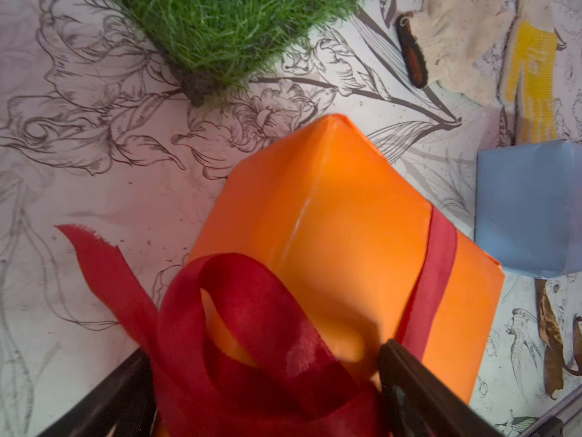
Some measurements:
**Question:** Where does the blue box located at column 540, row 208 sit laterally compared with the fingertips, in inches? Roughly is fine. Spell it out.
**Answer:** eleven inches to the right

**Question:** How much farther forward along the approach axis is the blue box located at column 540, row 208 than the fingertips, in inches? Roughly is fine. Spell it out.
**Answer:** seven inches

